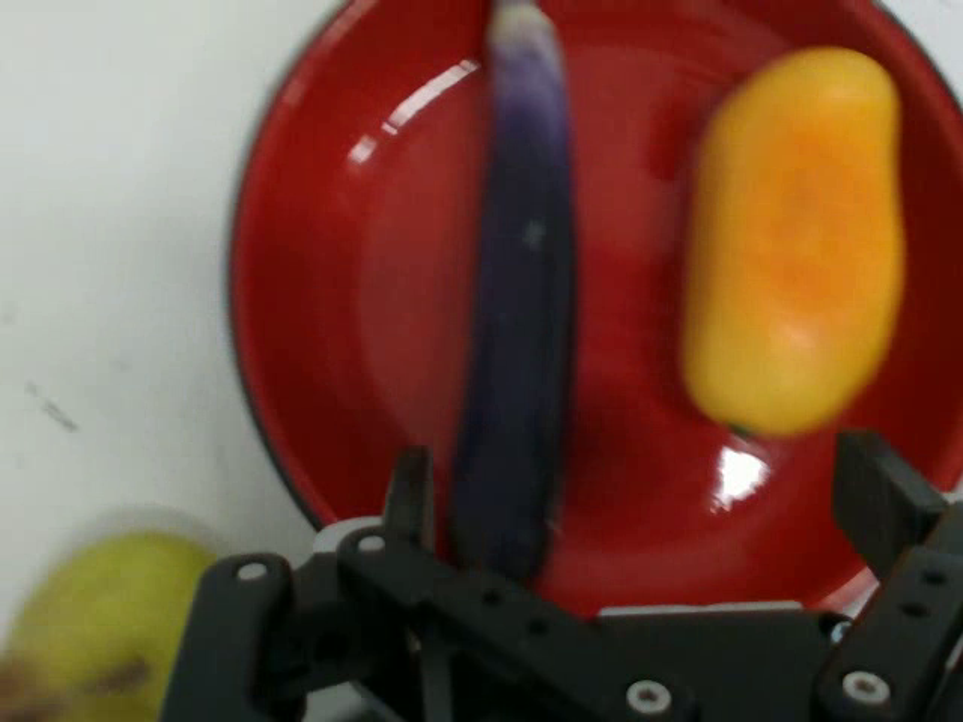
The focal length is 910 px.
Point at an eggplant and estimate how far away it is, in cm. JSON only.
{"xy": [515, 345], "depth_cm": 29.2}
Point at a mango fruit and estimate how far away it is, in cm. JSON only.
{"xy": [792, 241], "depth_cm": 24.5}
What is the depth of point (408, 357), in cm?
30.6
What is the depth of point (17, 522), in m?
0.318
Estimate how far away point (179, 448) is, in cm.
31.5
